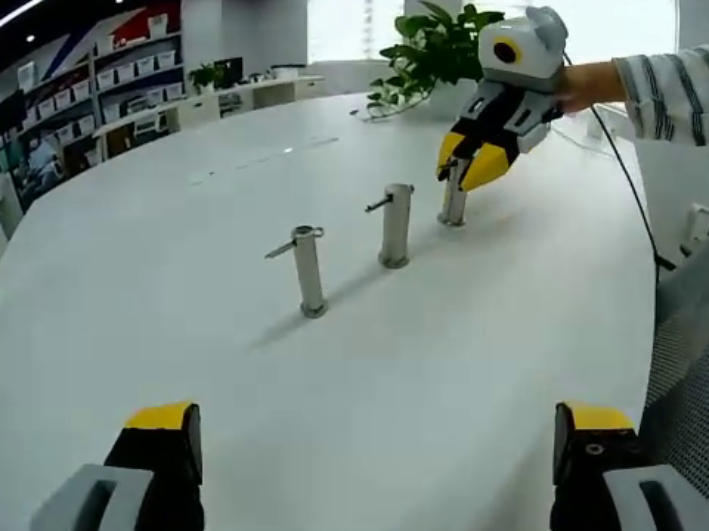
### How far does the point at (596, 50) lie from the point of view of this shot? A rough figure will do. Spell it out.
one hundred twenty-seven centimetres

### How much distance lies between the point at (260, 92) and the potted plant @ (433, 44), point to point? A rough figure will do. Spell it out.
three hundred forty-three centimetres

### Is the potted plant @ (433, 44) nearer to the camera than the point at (226, 87), or the other way round?
the potted plant @ (433, 44)

### Which is the far one, the point at (188, 385) or the point at (260, 92)?
the point at (260, 92)

### Give the depth of the point at (322, 391) relative to the camera. A rough figure will do. Spell it out.
sixteen centimetres

